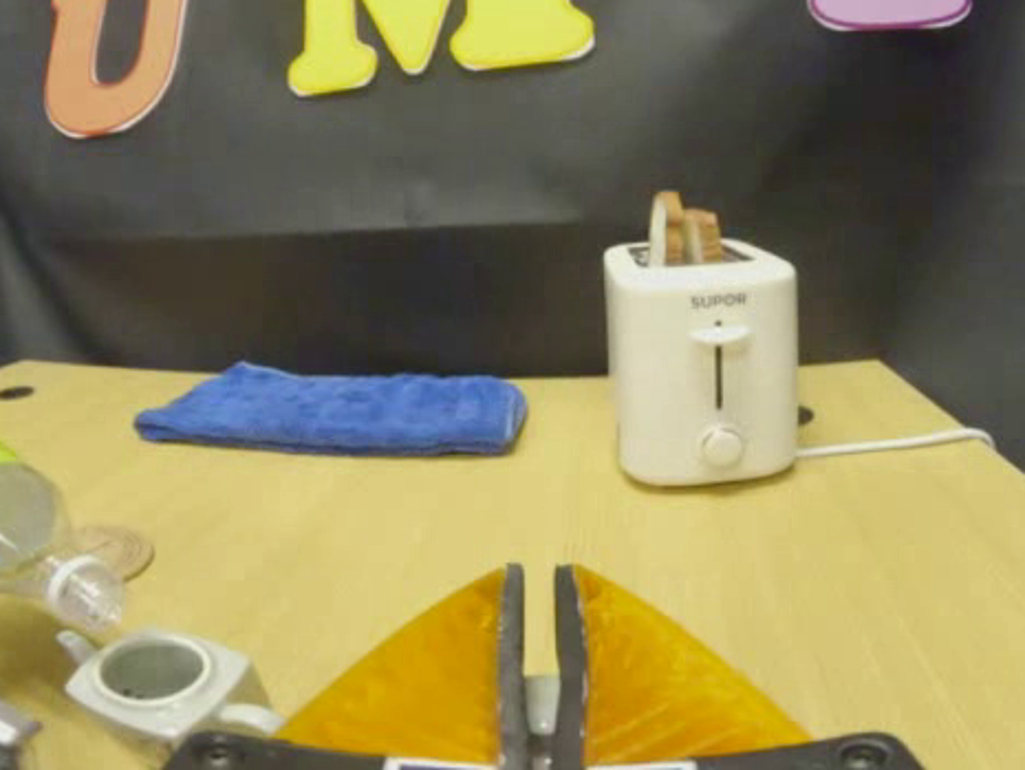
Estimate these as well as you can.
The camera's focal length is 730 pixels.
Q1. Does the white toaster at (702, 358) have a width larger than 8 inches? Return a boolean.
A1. False

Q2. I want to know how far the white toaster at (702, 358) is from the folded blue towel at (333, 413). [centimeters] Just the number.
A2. 34.4

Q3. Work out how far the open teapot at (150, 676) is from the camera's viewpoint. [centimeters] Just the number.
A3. 21.2

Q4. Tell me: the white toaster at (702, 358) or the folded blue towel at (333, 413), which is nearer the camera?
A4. white toaster

